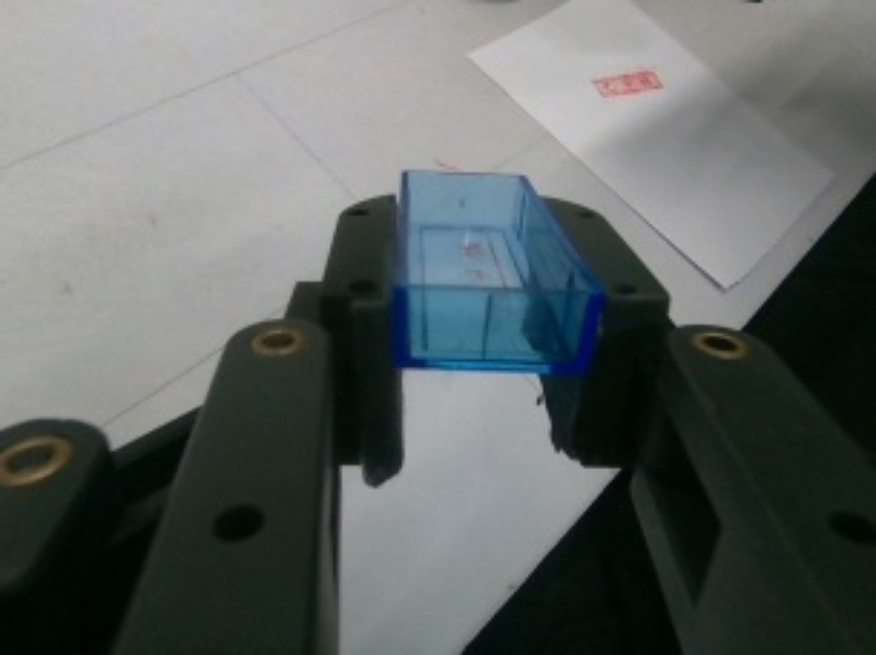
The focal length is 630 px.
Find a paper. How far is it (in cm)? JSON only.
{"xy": [639, 110], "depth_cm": 28.1}
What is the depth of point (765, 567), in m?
0.053
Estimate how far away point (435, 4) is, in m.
0.285
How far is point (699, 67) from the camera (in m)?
0.307
